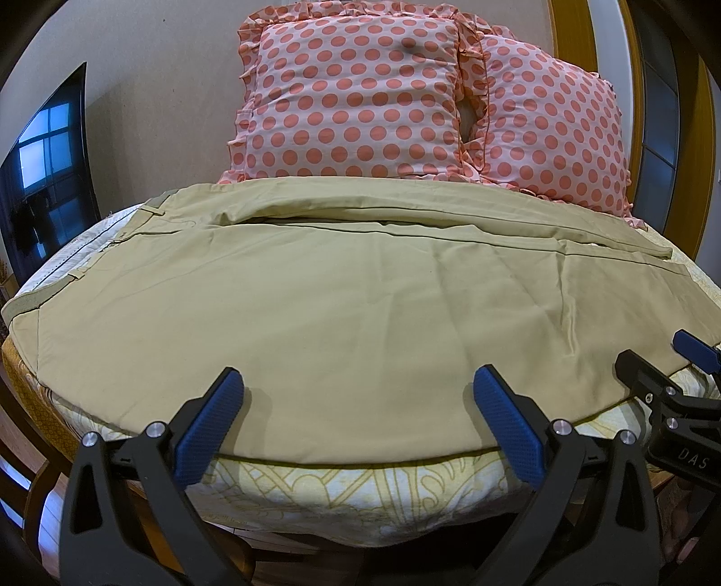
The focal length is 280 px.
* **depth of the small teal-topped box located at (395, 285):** Not in frame
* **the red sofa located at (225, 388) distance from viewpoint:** Not visible
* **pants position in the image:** (316, 293)
